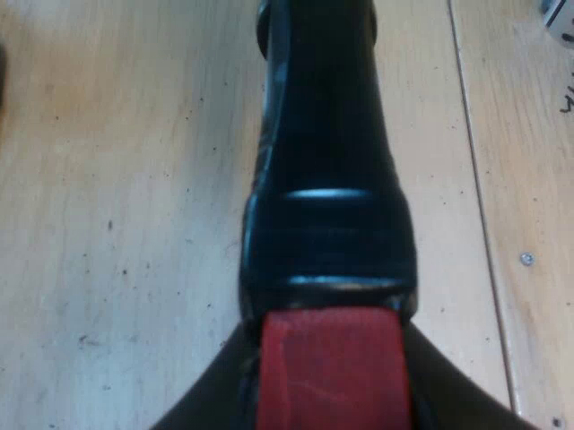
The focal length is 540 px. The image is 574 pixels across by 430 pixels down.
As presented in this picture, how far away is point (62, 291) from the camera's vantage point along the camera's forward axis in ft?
0.811

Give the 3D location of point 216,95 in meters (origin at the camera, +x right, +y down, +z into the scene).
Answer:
(-0.040, -0.069, 0.283)

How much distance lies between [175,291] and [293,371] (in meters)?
0.175

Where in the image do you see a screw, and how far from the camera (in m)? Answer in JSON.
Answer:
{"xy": [528, 259], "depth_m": 0.251}

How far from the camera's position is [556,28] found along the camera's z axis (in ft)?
0.948

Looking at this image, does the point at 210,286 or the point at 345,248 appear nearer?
the point at 345,248

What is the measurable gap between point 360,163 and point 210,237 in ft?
0.548

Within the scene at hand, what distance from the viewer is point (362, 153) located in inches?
3.92

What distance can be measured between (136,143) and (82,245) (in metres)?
0.057

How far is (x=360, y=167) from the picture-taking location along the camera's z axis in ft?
0.320

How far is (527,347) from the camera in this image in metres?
0.237

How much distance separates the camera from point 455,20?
11.72 inches

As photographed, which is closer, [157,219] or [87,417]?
[87,417]

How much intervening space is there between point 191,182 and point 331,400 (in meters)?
0.200

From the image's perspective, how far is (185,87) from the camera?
28.5 cm

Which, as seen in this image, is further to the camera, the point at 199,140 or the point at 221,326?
the point at 199,140

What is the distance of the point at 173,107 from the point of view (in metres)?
0.281

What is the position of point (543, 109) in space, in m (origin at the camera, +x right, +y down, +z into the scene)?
(0.126, -0.060, 0.278)
